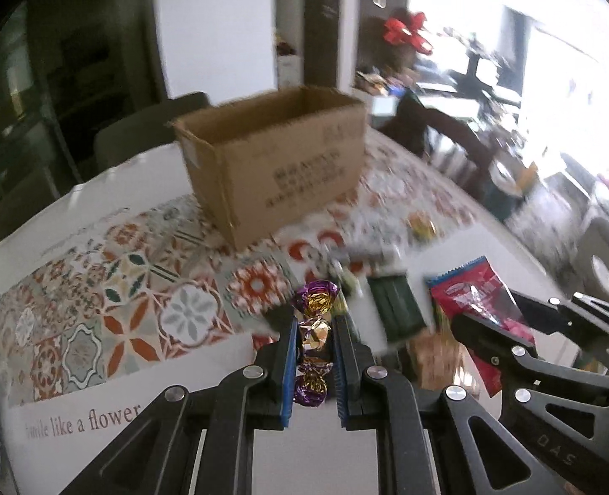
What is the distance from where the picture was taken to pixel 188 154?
287 mm

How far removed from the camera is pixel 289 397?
73mm

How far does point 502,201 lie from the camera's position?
54.00 inches

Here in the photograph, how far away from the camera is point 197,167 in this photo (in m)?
0.280

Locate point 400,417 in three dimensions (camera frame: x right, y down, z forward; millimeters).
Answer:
(26, 46, 55)

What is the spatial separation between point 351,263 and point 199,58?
52.11 inches

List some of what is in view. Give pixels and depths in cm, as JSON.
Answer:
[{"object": "open cardboard box", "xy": [274, 161], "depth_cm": 26.9}, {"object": "dark green pack", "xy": [395, 307], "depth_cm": 26.3}, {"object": "patterned mat", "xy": [107, 287], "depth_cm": 29.2}]

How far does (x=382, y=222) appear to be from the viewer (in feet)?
1.195

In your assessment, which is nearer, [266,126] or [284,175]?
[284,175]

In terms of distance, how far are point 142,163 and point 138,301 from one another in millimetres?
419

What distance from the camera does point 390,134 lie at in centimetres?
72.2

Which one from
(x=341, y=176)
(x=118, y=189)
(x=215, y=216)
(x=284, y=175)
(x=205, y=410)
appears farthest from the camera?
(x=118, y=189)

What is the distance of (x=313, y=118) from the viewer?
26.2cm

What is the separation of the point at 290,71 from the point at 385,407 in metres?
3.800

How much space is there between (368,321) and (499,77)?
384.5 cm

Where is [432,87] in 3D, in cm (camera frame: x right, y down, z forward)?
(155.4, -200.8, 247.9)

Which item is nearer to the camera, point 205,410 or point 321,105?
point 205,410

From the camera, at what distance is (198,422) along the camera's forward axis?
6.2 cm
